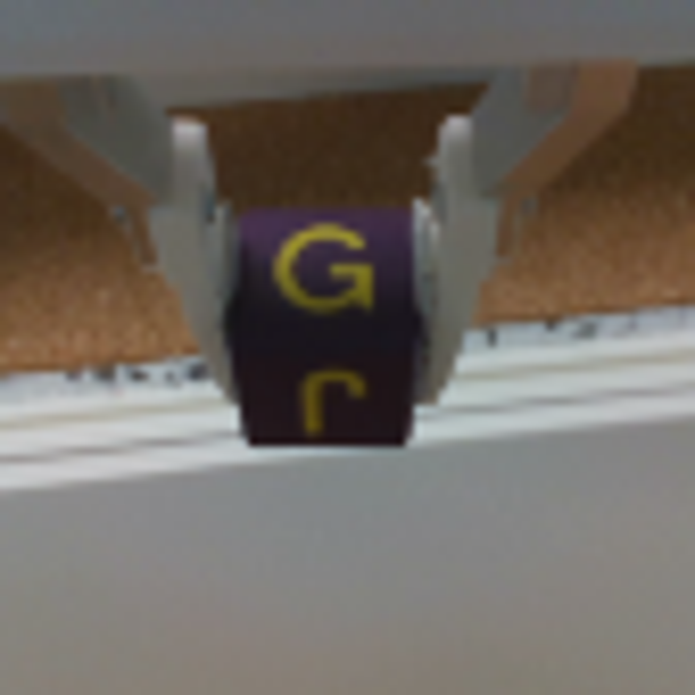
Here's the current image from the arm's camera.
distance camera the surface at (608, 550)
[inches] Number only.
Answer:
11.1
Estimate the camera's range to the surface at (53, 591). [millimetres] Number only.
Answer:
288
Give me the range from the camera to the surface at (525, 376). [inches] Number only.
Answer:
11.8
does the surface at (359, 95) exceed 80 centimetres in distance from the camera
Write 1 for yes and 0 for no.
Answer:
0
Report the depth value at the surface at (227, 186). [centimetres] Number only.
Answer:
44.2
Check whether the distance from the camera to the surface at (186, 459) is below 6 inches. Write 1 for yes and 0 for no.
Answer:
0
